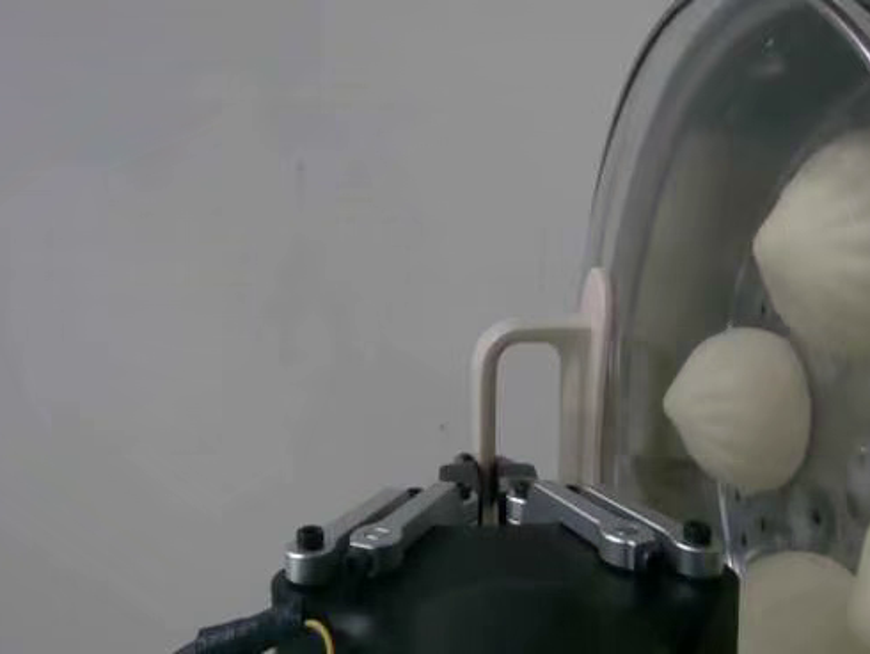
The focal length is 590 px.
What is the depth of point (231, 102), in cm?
51.1
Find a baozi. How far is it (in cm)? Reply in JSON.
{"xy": [735, 402], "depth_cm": 26.2}
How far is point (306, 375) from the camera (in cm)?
53.2
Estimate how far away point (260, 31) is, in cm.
50.5
